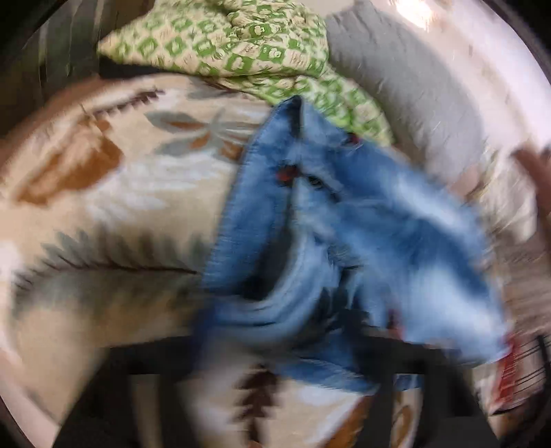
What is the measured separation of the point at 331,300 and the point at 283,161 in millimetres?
145

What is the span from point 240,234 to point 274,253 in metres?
0.026

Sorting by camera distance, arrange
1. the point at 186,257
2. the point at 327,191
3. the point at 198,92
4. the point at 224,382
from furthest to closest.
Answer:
1. the point at 198,92
2. the point at 327,191
3. the point at 186,257
4. the point at 224,382

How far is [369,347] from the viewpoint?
2.67 inches

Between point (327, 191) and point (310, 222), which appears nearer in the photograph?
point (310, 222)

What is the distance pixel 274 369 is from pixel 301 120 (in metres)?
0.271

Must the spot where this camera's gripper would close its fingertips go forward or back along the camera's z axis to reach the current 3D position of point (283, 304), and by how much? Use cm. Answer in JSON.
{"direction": "back", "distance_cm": 2.4}

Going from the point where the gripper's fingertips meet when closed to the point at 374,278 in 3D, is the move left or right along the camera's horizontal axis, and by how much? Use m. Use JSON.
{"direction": "right", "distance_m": 0.079}

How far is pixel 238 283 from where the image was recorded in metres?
0.130

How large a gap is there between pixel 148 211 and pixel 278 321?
0.116 m

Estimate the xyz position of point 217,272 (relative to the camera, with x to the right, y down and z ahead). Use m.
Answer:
(-0.036, 0.022, 0.126)

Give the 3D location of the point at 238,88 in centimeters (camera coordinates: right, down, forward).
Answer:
(-6.3, -25.5, 29.3)

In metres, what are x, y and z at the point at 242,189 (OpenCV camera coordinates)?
(-0.024, -0.036, 0.156)

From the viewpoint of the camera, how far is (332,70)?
1.158ft

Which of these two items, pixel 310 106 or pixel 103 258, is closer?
pixel 103 258

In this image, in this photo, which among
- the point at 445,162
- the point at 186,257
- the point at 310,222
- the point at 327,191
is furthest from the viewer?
the point at 445,162

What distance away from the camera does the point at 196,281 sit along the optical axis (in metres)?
0.123

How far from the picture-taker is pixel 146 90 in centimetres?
22.9

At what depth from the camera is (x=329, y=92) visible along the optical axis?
1.122 ft

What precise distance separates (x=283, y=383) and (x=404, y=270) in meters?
0.149

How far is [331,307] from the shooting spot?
0.121m

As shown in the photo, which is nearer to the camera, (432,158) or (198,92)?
(198,92)

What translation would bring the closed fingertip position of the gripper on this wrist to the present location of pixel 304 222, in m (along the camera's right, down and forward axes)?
(0.022, -0.045, 0.018)

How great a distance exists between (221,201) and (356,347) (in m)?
0.133

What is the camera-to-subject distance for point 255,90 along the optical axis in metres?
0.297

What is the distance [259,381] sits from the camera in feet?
0.335

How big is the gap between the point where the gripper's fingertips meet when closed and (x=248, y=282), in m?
0.018
